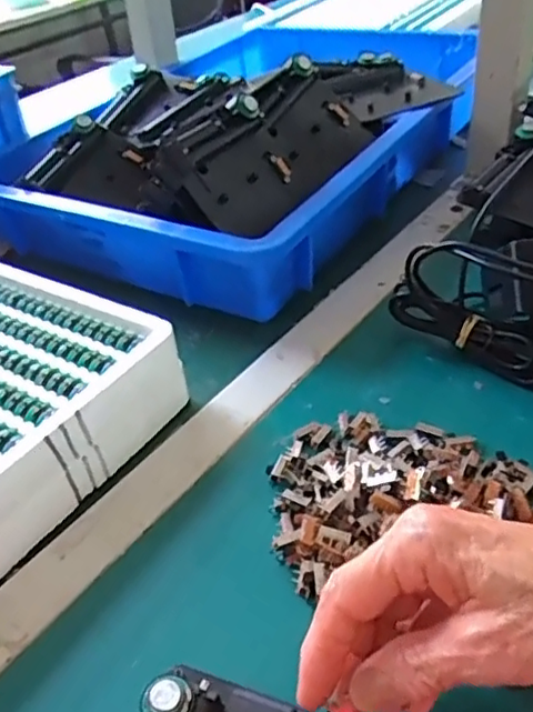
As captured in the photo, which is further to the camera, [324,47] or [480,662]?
[324,47]

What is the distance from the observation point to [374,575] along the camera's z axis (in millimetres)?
245

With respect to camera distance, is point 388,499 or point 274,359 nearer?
point 388,499

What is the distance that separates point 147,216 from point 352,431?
0.799ft

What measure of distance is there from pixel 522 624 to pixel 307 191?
1.425 feet

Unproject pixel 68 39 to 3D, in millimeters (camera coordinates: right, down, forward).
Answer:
(-748, -1195, 2532)

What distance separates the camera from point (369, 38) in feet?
2.949

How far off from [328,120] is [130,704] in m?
0.506

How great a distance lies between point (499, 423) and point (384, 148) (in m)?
0.298

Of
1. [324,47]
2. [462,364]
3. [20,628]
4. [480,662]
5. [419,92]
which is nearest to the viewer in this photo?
[480,662]

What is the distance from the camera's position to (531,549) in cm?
23.2

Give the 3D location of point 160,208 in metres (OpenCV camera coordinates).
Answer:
(-0.082, -0.114, 0.518)

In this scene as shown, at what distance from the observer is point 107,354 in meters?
0.425

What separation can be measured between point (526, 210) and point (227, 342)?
0.244 metres

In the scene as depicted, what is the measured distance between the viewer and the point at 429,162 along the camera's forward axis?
71.8cm

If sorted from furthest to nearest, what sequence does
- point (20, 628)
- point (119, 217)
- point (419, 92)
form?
point (419, 92), point (119, 217), point (20, 628)

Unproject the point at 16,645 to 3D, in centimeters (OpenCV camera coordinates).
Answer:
(-12.1, 14.0, 32.3)

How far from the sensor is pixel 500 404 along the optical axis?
1.377ft

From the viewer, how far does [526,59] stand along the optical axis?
62.2cm

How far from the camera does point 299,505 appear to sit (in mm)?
361

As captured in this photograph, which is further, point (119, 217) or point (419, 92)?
point (419, 92)

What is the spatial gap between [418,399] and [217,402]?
0.130m

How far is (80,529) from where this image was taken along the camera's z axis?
373mm
